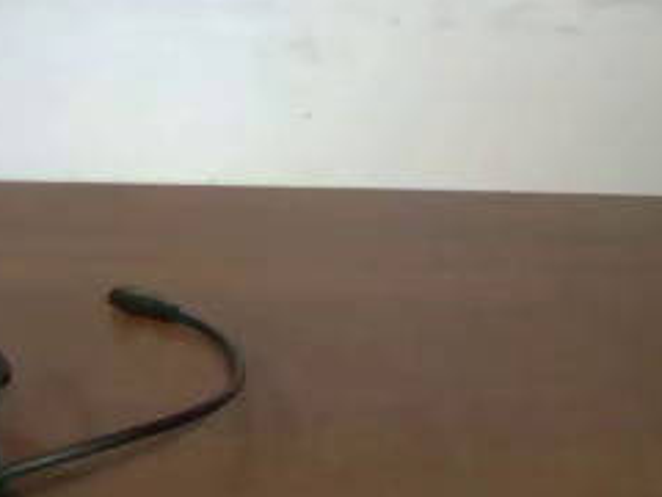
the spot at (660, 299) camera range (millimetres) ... 488
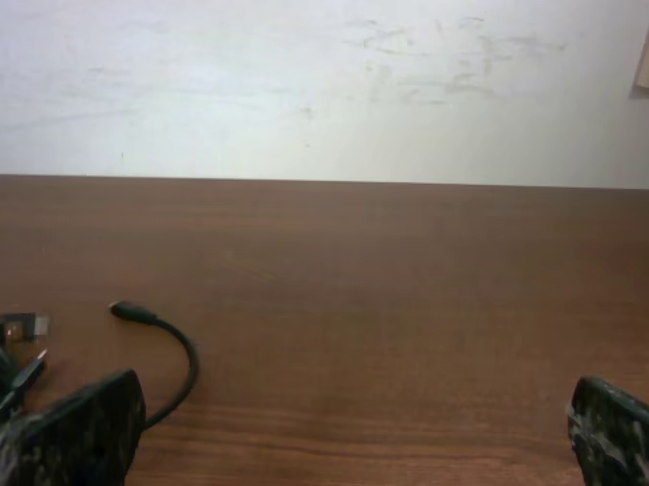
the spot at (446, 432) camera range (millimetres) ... 275
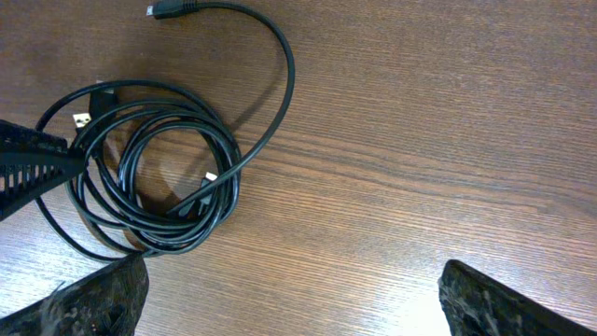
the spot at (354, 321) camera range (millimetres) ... 249
